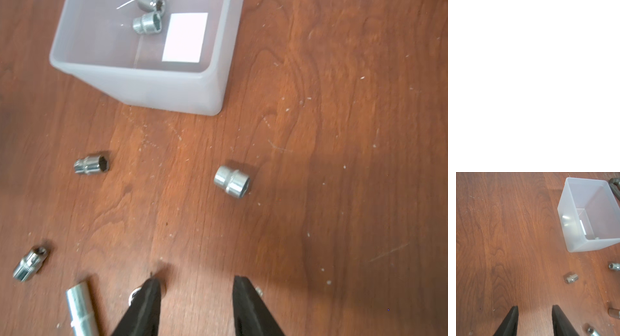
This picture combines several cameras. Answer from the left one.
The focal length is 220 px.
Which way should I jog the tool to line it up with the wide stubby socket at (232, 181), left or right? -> right
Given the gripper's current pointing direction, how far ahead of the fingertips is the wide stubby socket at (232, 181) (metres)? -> 0.072
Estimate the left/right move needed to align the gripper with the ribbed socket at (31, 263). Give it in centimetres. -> 14.8 left
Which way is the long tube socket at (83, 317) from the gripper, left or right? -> left
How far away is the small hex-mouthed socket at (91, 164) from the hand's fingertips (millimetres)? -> 146
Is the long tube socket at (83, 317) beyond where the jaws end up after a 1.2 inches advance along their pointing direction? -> Yes
